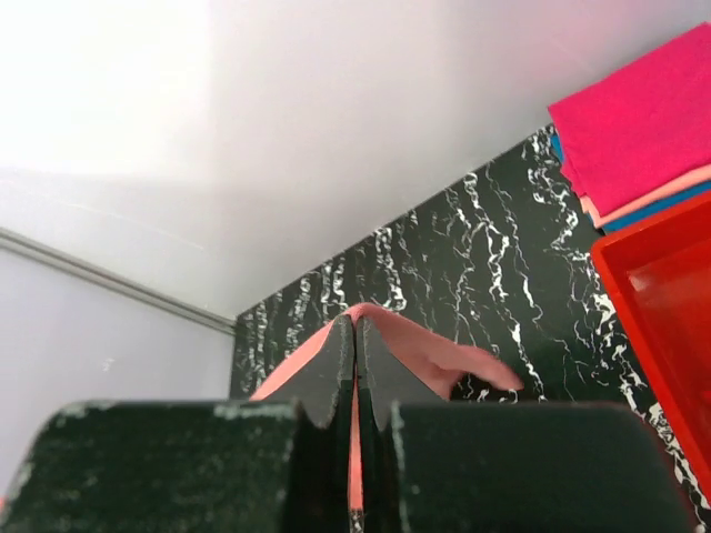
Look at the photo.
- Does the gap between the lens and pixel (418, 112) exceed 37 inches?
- No
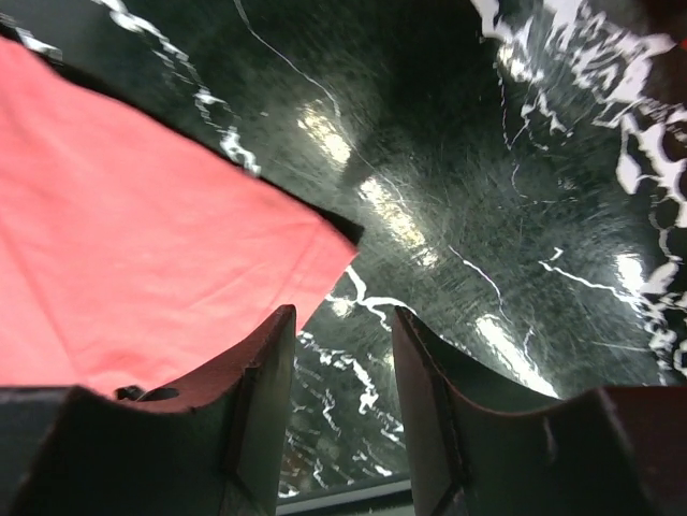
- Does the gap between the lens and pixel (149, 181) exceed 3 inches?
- Yes
